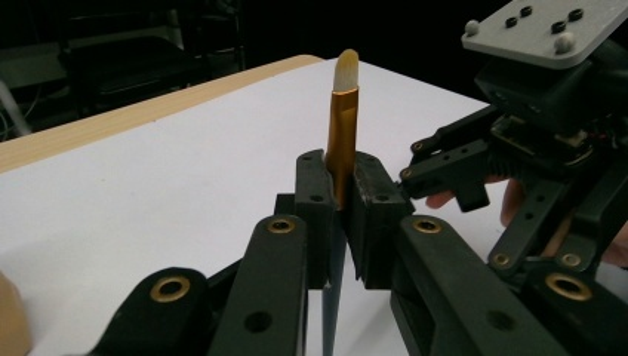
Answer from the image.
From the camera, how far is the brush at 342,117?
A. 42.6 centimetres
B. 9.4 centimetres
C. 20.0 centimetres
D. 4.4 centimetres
B.
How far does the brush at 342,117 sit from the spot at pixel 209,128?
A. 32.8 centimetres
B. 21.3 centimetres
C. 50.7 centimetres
A.
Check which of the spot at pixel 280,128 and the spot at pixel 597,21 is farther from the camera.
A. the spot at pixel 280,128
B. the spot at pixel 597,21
A.
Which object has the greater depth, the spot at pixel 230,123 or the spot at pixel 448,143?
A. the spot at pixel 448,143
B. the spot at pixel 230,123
B.
